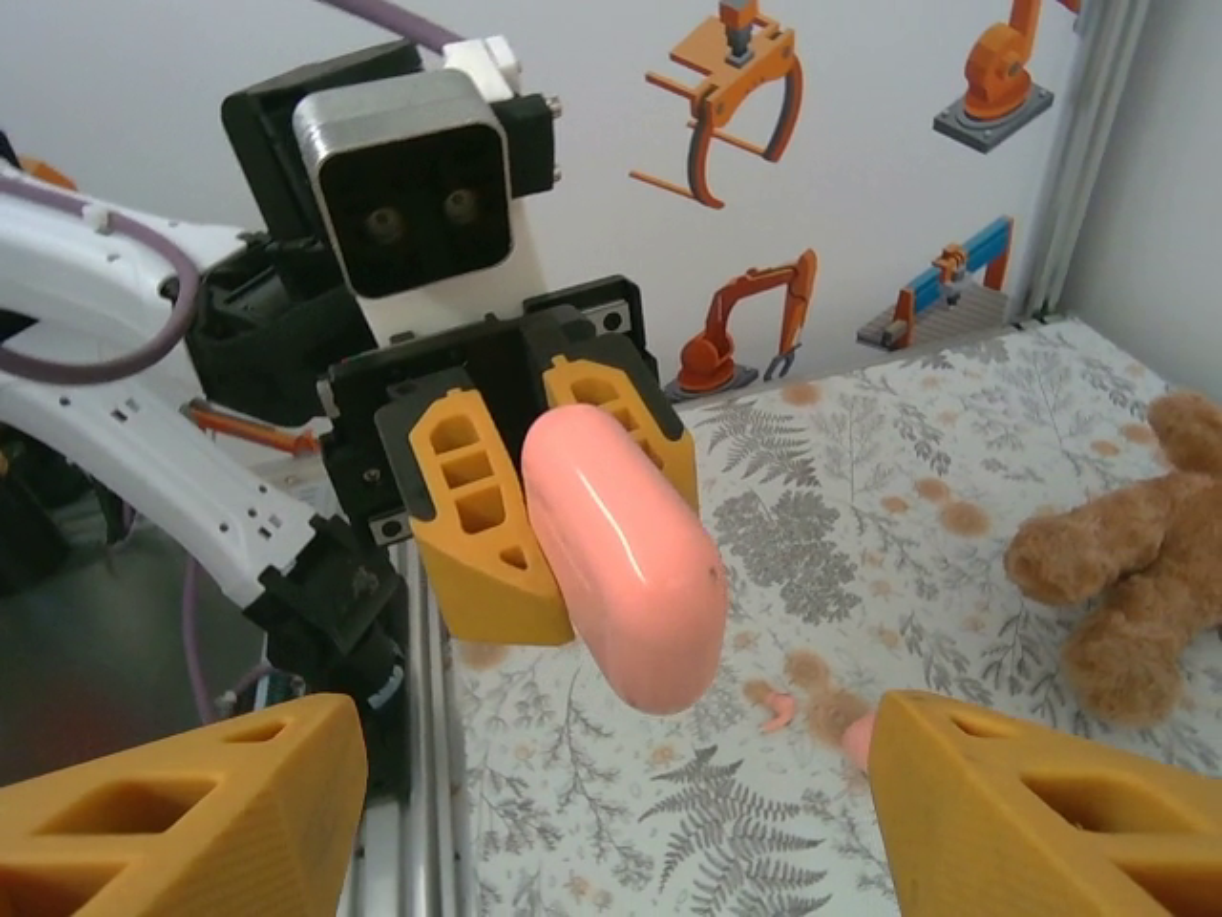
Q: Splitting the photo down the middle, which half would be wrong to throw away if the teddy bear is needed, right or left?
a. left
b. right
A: b
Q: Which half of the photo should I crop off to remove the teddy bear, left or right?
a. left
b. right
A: b
